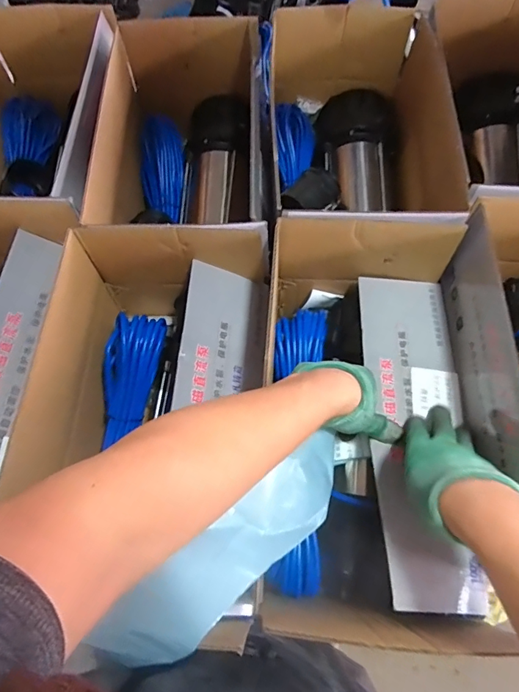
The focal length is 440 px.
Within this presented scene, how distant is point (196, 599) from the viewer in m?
0.29

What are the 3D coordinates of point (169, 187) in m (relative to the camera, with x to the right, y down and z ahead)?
(-0.156, -0.275, 0.760)

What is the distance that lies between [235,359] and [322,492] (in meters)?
0.19

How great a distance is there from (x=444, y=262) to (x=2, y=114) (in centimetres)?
77.3

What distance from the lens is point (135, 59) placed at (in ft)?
2.35

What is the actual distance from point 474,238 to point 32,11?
780 mm

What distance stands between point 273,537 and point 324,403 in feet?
0.39

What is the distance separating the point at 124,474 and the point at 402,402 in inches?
14.59

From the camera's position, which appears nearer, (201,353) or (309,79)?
(201,353)

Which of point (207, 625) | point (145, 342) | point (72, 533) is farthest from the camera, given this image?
point (145, 342)

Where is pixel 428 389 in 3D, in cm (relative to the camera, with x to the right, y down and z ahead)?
(20.6, 5.3, 53.2)

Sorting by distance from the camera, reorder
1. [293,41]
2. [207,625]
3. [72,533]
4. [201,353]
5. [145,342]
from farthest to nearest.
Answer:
[293,41], [145,342], [201,353], [207,625], [72,533]

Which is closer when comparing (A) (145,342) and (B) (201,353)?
(B) (201,353)

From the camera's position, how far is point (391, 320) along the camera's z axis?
0.57 m

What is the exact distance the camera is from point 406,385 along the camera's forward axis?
1.749 feet

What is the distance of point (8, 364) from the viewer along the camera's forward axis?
0.51m

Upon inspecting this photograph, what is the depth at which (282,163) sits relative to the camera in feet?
2.46

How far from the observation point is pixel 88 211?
21.44 inches

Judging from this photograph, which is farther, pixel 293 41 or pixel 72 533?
pixel 293 41

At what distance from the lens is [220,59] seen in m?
0.74

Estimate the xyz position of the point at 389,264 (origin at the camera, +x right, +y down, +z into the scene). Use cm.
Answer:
(16.9, -10.6, 57.2)

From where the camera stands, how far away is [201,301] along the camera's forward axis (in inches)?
21.21

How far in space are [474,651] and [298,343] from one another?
373 millimetres
